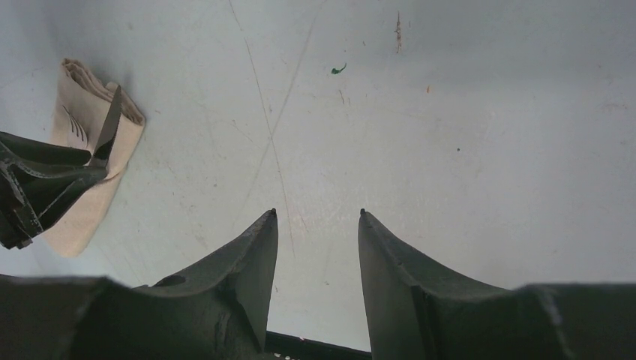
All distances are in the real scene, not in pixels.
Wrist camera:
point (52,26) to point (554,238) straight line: 0.486m.
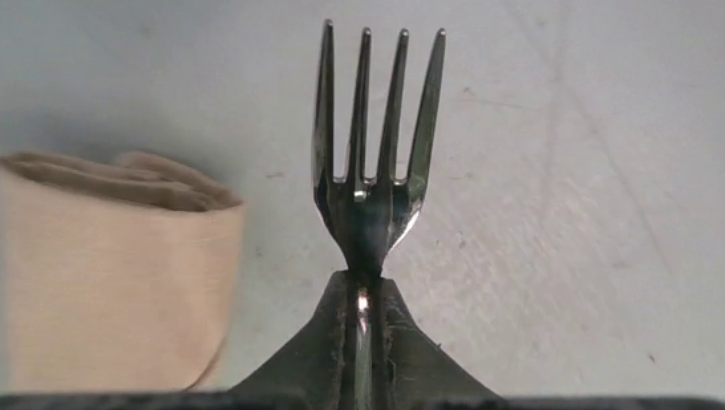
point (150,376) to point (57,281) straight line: 0.059m.
